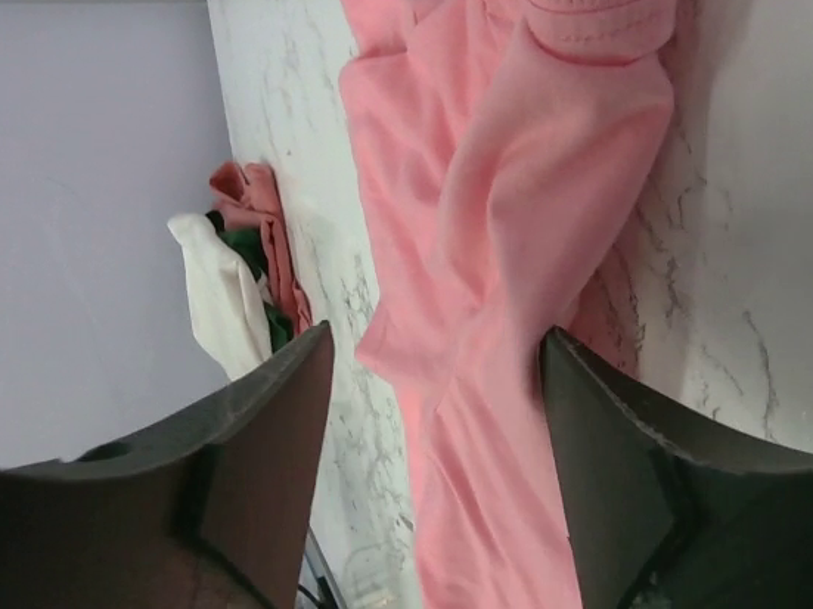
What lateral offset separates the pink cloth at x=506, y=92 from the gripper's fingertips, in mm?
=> Right: 18 mm.
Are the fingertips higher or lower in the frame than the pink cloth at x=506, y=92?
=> Lower.
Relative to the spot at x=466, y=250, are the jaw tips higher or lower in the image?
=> Lower.
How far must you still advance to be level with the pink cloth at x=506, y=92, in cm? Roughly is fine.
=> 5 cm.
